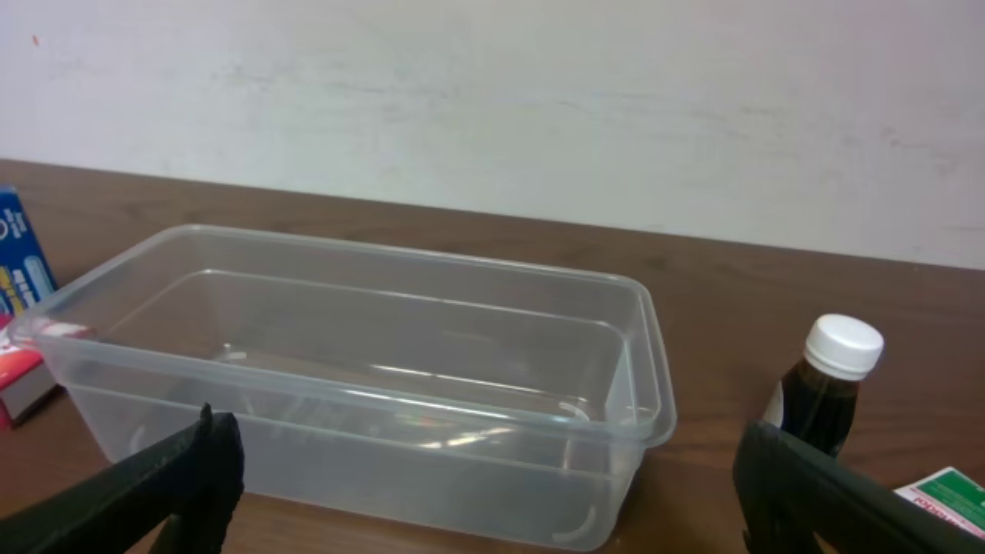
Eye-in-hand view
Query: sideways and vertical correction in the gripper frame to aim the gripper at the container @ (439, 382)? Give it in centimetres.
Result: left 3.6, then down 14.6
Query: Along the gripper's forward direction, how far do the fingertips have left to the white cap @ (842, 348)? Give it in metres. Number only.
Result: 0.133
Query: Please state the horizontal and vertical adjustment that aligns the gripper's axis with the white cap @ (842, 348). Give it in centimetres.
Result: right 17.1, then down 6.1
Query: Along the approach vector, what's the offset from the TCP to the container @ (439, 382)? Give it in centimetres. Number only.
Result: 22.0
